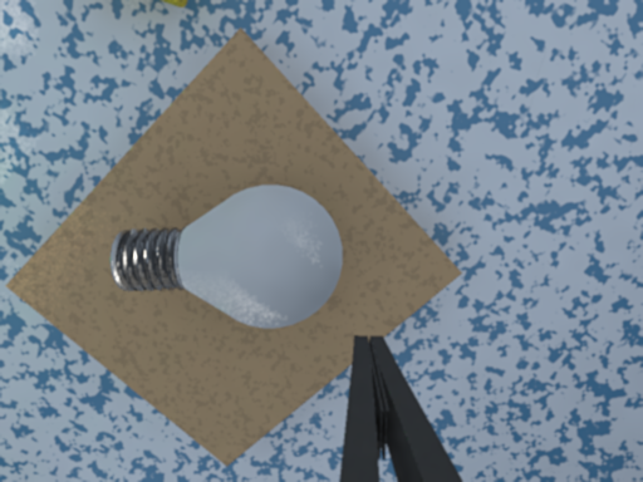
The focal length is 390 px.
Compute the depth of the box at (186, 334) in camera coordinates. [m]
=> About 0.200 m from the camera.
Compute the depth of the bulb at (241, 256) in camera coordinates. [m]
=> About 0.132 m from the camera.
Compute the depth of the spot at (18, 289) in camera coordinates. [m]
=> About 0.193 m from the camera.
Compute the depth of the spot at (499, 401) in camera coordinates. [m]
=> About 0.237 m from the camera.
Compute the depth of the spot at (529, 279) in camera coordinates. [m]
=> About 0.217 m from the camera.
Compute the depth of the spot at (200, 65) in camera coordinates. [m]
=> About 0.189 m from the camera.
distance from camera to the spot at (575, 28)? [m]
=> That's 0.185 m.
